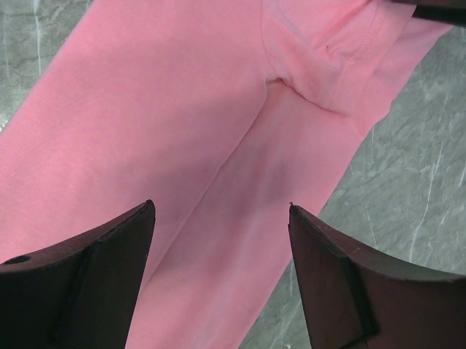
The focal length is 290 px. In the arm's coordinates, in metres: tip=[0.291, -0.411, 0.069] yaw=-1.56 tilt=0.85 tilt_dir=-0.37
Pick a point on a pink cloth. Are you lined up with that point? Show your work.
Pink cloth: pixel (223, 112)
Where the gripper would land if it went straight down: (194, 194)
Error right in the image ≈ 0.020 m
Error up in the image ≈ 0.056 m
Image right, in the arm's axes = (cos(yaw), sin(yaw)) = (cos(-1.56), sin(-1.56)) = (0.011, -1.000)
Image up, in the arm's axes = (-sin(yaw), cos(yaw)) = (1.000, 0.011)
Move = error right × image right + error up × image up = 0.020 × (0.011, -1.000) + 0.056 × (1.000, 0.011) = (0.056, -0.019) m
Goal = tip + move = (0.291, -0.411) + (0.056, -0.019) = (0.347, -0.430) m
Length of the move = √(0.056² + (-0.019)²) = 0.059 m
Lined up (within 0.02 m)? 0.059 ≥ 0.02, so no
